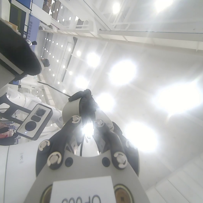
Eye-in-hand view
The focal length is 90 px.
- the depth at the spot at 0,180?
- It's 22.0 cm away.
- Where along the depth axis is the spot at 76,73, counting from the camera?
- About 532.8 cm from the camera.
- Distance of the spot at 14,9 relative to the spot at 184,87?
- Just about 532.6 cm.
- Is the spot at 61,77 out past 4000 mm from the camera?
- Yes
